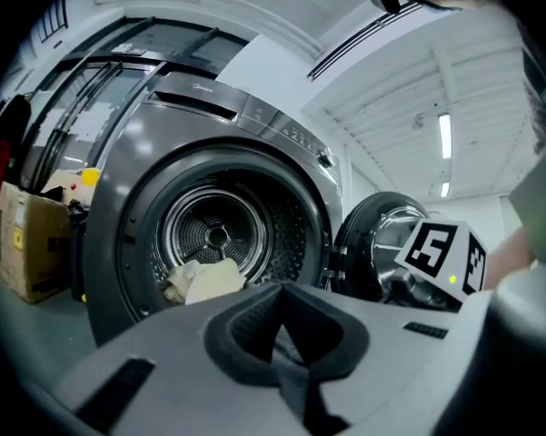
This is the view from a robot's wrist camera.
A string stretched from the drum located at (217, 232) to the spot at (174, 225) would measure 8.1 inches.
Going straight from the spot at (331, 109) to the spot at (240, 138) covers 93.6 inches.
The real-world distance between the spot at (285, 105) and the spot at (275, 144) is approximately 70.9 inches.
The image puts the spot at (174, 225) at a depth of 22.2 inches.
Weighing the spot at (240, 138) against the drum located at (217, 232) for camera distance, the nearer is the spot at (240, 138).
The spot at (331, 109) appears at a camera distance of 68.2 inches.
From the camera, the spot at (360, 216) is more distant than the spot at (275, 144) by 2.2 inches.
